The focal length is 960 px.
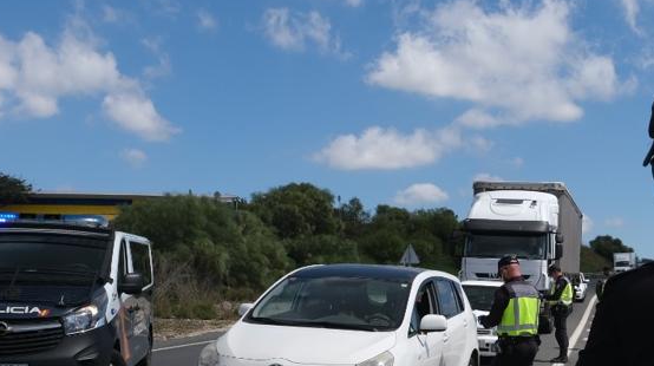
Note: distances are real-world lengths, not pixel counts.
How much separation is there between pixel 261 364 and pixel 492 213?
66.5ft

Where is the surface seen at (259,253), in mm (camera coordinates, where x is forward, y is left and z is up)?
(43510, 2934, -3141)

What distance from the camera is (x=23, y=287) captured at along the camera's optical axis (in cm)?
1060

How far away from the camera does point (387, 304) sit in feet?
30.3

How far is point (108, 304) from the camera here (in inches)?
419

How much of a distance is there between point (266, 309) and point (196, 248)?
3146cm

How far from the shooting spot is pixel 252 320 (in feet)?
30.2

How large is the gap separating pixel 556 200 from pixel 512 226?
361 cm

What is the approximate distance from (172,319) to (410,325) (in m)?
20.8

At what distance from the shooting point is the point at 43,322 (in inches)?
389

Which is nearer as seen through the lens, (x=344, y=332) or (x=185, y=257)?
(x=344, y=332)

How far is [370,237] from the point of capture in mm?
76262

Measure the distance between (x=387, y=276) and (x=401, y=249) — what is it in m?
63.3

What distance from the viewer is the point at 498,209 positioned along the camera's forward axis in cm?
2756

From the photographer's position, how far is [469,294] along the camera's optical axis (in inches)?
733

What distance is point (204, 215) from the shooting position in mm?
42565

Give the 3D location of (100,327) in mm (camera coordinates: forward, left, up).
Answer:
(10273, 2292, -1500)

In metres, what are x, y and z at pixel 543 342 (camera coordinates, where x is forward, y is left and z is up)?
(20.79, -4.78, -3.53)

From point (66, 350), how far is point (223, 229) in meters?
33.3
